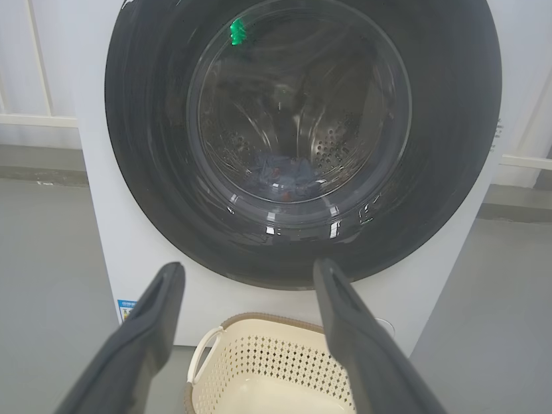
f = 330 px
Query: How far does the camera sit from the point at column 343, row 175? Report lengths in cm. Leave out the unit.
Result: 50
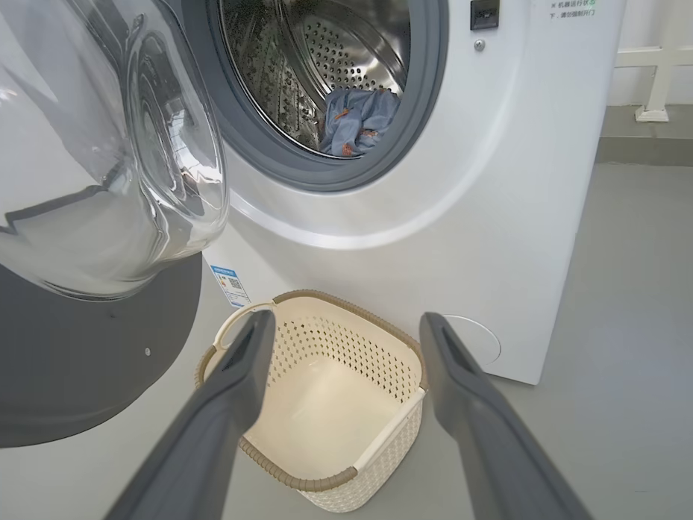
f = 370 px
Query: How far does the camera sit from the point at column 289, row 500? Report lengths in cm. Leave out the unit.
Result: 45
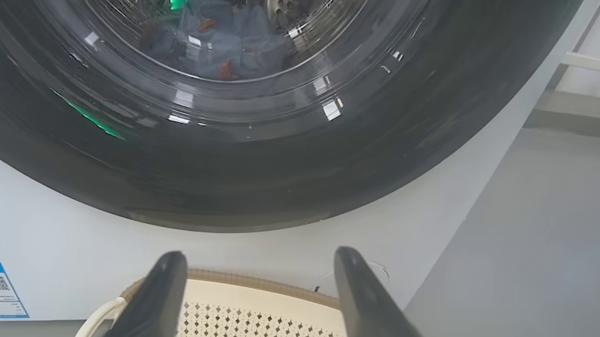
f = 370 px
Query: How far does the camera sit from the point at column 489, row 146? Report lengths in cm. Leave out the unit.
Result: 39
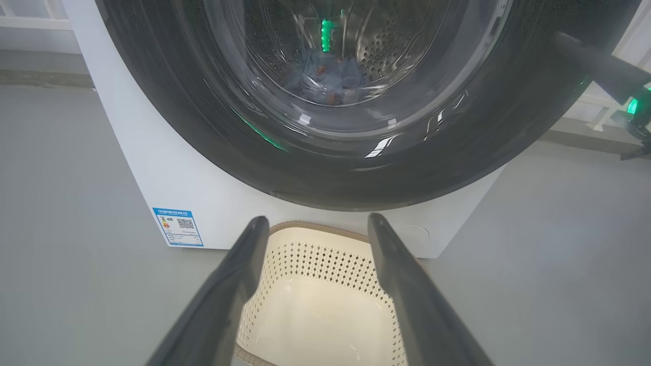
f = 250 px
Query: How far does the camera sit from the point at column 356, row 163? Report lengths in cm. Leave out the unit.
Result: 34
